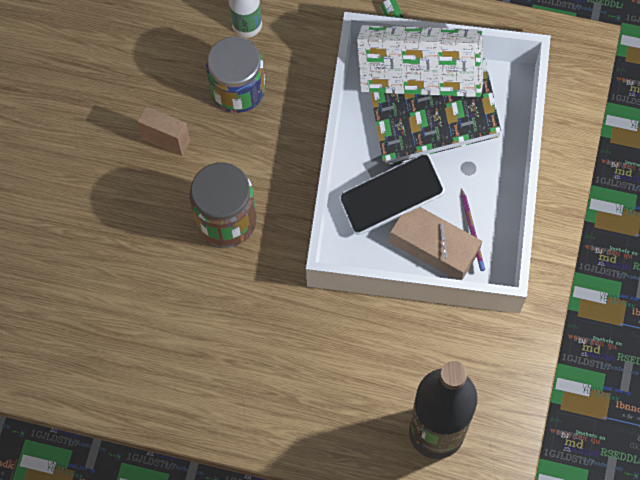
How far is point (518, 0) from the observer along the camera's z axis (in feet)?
9.966

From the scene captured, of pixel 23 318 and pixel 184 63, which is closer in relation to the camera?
pixel 23 318

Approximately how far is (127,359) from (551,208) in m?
0.639

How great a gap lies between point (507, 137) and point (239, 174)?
1.354 ft

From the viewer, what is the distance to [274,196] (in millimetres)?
2037

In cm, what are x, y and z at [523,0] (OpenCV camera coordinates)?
(43.8, -51.5, 303.7)

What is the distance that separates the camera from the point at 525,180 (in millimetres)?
2020

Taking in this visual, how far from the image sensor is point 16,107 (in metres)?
2.091

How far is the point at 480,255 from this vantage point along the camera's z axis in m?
1.972

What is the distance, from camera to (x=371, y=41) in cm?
196.9

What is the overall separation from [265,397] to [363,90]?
1.512ft

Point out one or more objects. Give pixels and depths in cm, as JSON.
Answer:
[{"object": "bottle", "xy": [442, 411], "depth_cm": 170.4}]

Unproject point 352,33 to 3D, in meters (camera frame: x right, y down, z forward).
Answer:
(0.048, -0.306, 2.090)

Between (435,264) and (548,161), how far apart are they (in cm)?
23.8

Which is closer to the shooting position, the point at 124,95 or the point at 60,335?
the point at 60,335

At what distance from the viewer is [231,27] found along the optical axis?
2134 mm

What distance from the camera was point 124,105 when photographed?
2.090 m
